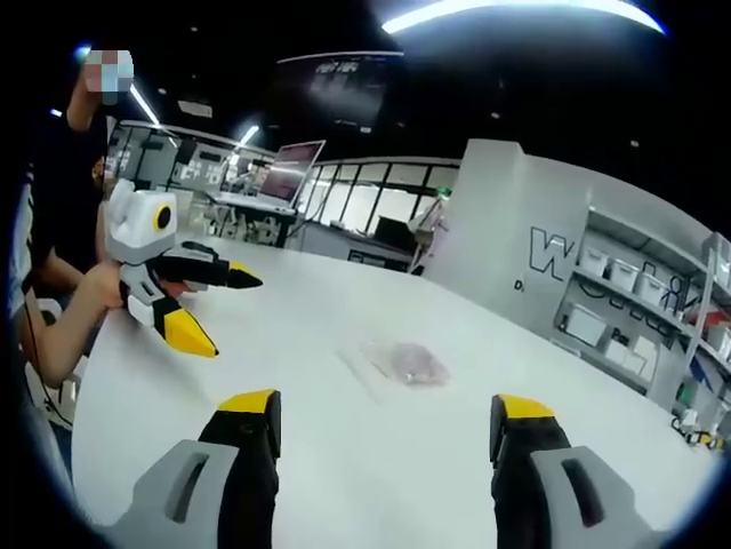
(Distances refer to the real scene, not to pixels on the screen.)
The point at (470, 192) and the point at (563, 272) sit about 1.543 metres from each other.
A straight line from the point at (527, 281) to the point at (360, 408) would be 2.840 metres long.
The camera sees the point at (527, 281) at a depth of 2.443 metres.
